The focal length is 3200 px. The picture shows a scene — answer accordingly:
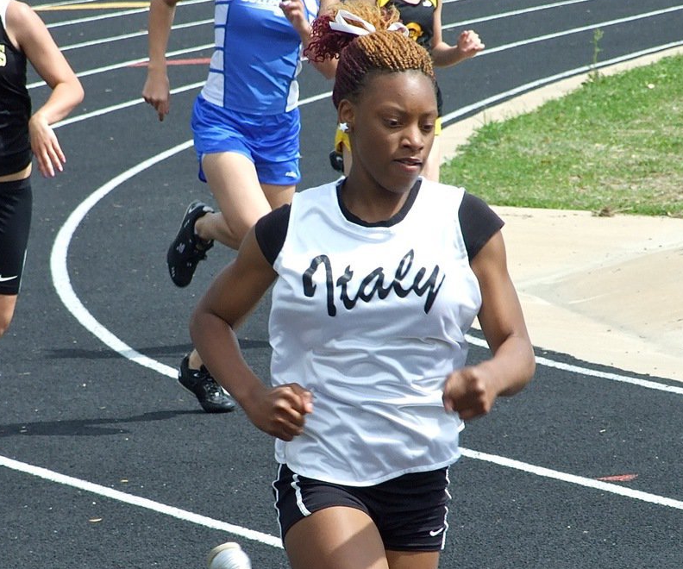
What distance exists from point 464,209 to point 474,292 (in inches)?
9.4

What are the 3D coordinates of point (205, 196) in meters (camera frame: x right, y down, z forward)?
(-1.14, -0.74, 26.93)

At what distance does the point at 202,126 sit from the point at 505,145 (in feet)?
45.2

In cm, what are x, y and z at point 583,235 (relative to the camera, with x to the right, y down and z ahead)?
(172, -35, 2273)

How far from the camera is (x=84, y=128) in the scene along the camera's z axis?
108 ft

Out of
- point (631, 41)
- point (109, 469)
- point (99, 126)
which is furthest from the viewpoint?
point (631, 41)

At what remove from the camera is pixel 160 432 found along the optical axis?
15.4 m

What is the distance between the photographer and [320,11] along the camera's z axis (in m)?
15.2

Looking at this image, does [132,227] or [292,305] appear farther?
[132,227]

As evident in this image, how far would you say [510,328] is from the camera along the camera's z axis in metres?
7.76

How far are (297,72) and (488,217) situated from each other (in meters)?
7.78

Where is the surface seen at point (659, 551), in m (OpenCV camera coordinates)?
(1.22, 1.02, 12.23)

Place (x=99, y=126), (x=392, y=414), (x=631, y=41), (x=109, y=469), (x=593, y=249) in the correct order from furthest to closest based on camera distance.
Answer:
(x=631, y=41), (x=99, y=126), (x=593, y=249), (x=109, y=469), (x=392, y=414)

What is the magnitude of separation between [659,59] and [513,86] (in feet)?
7.31

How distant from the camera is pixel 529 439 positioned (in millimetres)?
15021

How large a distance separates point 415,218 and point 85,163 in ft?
72.3

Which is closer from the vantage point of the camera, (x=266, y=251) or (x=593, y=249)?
(x=266, y=251)

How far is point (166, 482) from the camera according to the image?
550 inches

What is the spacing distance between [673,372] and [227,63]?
3.37 metres

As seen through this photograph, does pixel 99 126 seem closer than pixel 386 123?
No

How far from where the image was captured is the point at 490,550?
40.3 feet

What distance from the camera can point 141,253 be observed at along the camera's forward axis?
905 inches

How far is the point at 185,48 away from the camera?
41.5 m
